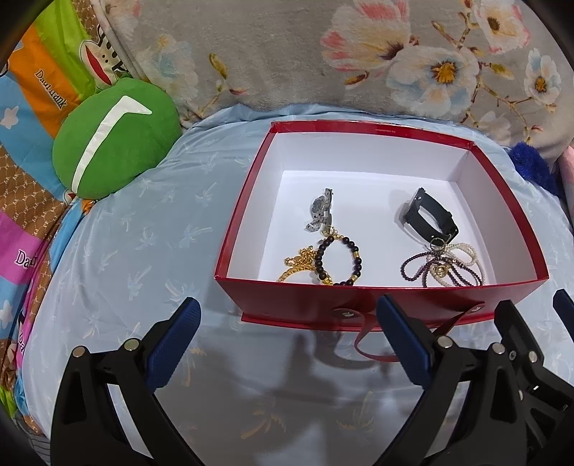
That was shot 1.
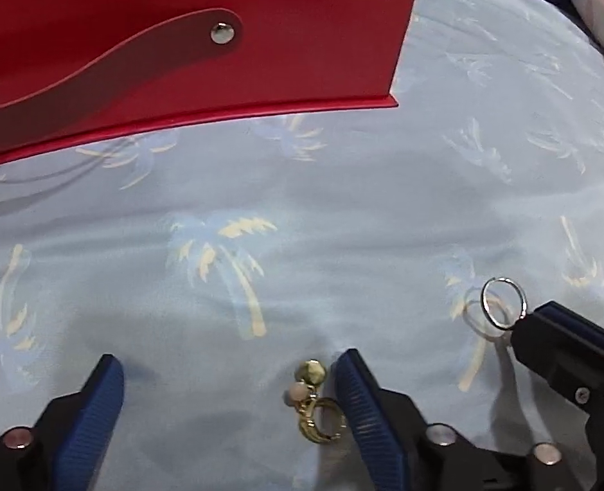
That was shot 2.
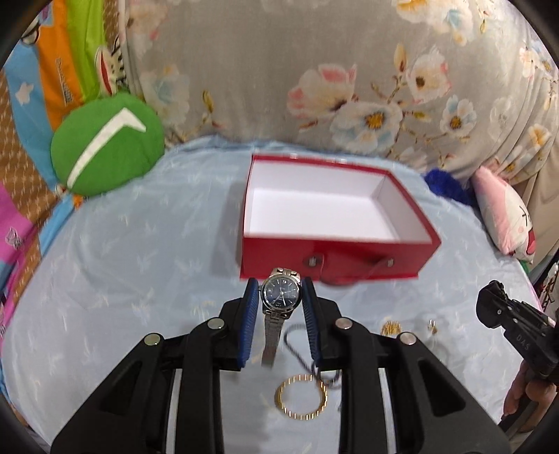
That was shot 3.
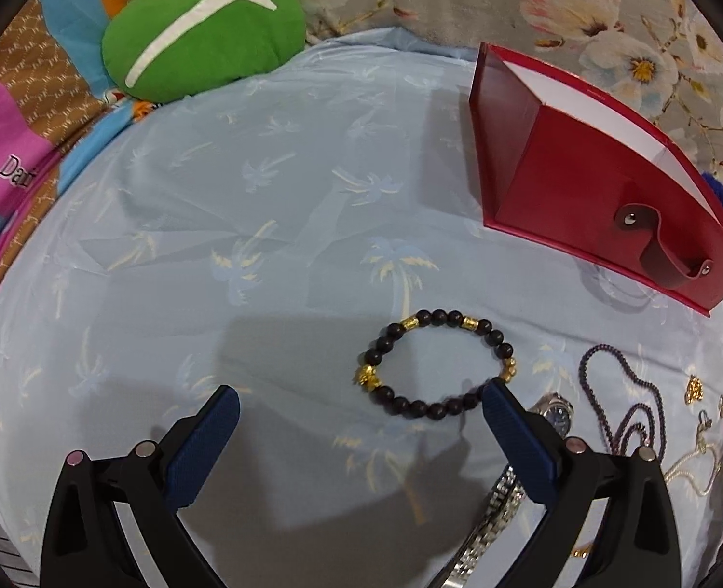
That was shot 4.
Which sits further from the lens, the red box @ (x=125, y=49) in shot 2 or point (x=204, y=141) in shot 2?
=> Point (x=204, y=141) in shot 2.
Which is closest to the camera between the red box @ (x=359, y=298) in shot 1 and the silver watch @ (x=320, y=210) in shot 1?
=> The red box.
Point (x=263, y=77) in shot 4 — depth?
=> 344mm.
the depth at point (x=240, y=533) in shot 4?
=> 89mm.
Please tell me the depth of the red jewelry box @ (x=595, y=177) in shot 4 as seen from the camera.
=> 126mm.
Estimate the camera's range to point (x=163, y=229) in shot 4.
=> 174mm.
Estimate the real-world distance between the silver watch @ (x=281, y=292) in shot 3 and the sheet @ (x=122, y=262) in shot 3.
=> 330mm.
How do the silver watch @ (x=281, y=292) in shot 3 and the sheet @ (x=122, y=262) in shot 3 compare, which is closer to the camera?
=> The silver watch.
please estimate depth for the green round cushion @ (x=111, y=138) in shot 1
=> 354mm.
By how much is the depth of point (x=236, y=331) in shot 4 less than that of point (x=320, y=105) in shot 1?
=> 298mm.
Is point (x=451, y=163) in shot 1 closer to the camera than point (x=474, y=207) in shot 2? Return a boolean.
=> False
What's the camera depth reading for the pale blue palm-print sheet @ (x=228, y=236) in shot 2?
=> 148mm.
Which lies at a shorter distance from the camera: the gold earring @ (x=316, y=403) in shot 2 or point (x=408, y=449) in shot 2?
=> Point (x=408, y=449) in shot 2.
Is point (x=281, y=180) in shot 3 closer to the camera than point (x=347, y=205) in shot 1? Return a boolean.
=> False
